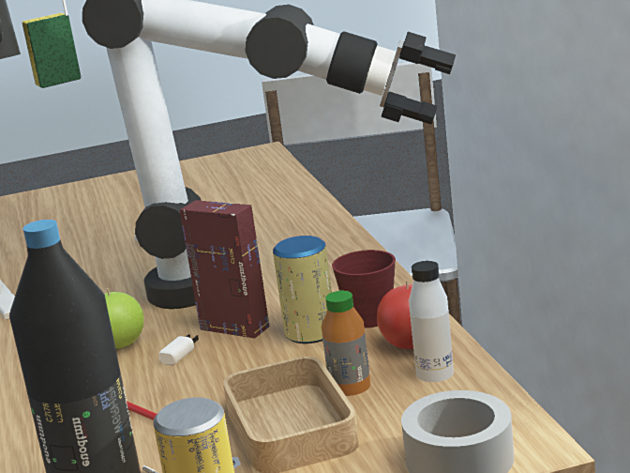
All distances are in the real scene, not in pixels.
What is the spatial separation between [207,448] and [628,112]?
89.3 cm

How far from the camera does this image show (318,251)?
55.74 inches

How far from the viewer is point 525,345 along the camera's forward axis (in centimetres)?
223.2

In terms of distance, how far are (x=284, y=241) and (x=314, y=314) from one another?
0.098 metres

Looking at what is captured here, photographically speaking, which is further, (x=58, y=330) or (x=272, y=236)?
(x=272, y=236)

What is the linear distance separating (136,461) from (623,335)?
961 millimetres

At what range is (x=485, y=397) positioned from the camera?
1.182m

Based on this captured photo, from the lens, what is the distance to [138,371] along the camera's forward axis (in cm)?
143.8

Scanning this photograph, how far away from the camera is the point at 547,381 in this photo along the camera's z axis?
7.088ft

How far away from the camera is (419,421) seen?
1.170 meters

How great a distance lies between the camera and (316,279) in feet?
4.665

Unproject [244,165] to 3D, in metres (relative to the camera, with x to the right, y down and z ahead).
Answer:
(-0.133, -0.133, 2.185)

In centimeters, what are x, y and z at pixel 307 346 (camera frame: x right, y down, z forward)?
(-0.9, 13.6, 144.5)

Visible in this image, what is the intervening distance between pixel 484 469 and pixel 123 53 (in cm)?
71.9

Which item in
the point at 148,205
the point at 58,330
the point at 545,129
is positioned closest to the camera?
the point at 58,330

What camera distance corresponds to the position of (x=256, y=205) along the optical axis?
6.452ft

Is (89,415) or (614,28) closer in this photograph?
(89,415)
